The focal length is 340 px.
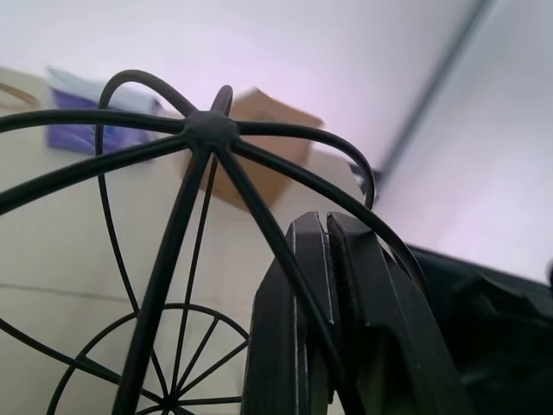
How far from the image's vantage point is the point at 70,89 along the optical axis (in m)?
0.402

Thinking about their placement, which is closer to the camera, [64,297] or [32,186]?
[32,186]

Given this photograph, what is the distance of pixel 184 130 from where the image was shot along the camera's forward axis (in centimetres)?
6.4

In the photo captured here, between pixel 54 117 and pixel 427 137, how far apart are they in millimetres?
826

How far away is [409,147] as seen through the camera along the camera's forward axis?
79.4 cm

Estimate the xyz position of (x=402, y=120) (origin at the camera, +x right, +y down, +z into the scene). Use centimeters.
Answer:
(33.6, -22.5, 88.1)

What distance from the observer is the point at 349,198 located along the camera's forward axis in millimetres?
70

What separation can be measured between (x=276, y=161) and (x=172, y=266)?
2.8cm

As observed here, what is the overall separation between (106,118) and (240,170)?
3.1 cm

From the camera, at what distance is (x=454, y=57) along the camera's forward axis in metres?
0.736

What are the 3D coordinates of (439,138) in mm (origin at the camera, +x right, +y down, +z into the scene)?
(385, -158, 782)

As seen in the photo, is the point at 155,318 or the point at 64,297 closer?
the point at 155,318

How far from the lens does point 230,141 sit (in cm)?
6.3

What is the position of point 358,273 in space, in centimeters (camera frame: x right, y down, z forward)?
(1.6, 1.2, 6.3)

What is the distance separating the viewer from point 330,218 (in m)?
0.086

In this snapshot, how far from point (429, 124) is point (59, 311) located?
0.777m

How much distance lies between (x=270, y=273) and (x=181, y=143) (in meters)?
0.031

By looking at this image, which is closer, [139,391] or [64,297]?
[139,391]

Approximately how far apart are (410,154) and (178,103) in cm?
80.7

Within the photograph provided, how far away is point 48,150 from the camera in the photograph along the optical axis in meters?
0.416

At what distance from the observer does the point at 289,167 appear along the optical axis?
0.219ft
